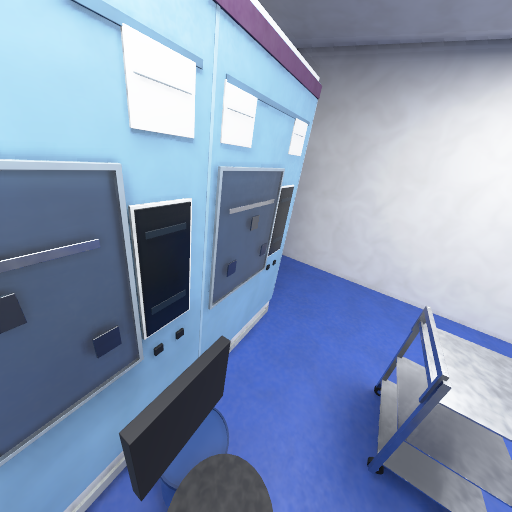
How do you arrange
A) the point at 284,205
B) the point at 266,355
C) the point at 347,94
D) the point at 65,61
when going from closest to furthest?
the point at 65,61 → the point at 284,205 → the point at 266,355 → the point at 347,94

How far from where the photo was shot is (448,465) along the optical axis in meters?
1.15

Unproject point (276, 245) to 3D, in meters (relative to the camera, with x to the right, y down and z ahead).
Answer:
(0.199, -0.102, 2.089)

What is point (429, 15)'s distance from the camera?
2.07m

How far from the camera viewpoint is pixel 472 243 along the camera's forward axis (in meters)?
2.82

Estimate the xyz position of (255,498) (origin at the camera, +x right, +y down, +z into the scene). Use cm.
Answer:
(-0.2, 105.3, 93.7)

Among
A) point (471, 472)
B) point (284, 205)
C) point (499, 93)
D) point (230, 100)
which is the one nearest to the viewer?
point (230, 100)

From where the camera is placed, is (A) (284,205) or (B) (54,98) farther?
(A) (284,205)

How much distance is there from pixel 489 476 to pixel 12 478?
2128mm

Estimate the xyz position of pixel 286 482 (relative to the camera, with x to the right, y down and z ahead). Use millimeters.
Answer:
(191, 1421, 1353)

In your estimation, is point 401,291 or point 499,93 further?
point 401,291

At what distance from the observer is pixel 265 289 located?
2.33 metres

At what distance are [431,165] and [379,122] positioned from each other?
884mm

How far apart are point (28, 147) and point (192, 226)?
0.60m

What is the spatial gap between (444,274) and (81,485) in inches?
163.79

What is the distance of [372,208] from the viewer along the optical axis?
328.5 cm

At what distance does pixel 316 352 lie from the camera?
2295 millimetres

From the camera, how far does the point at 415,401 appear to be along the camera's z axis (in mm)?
1440

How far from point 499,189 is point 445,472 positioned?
297.9 centimetres

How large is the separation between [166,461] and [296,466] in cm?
122.6

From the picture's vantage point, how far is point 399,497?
1.37 meters

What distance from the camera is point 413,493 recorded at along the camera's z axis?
140.0 centimetres
